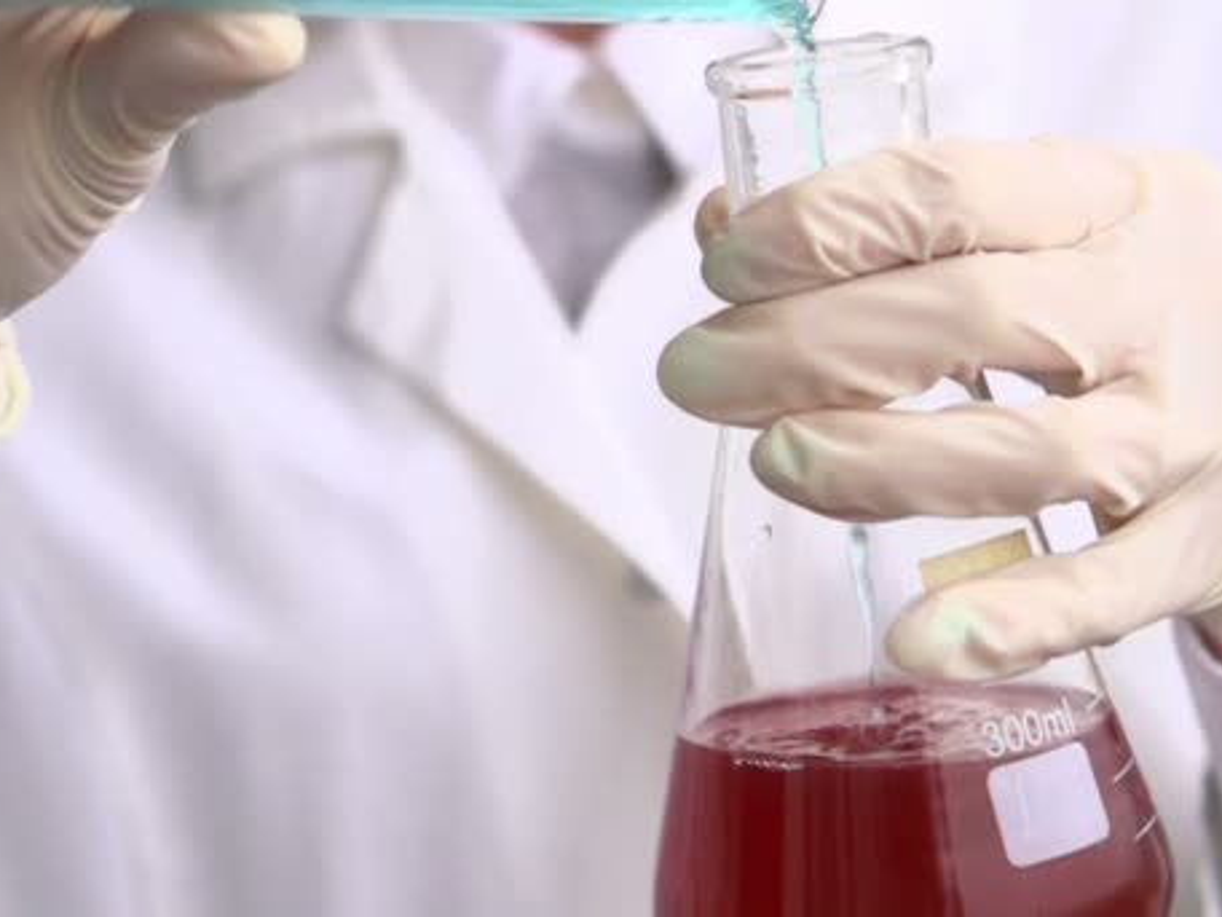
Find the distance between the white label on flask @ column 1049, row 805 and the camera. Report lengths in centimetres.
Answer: It's 64.5 cm away.
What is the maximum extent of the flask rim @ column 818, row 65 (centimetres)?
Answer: About 4.0 cm.
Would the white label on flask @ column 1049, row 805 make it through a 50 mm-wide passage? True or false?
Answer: true
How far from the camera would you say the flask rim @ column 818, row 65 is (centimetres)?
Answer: It's 64.0 cm away.
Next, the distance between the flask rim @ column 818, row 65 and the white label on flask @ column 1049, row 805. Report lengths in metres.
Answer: Roughly 0.136 m in a straight line.
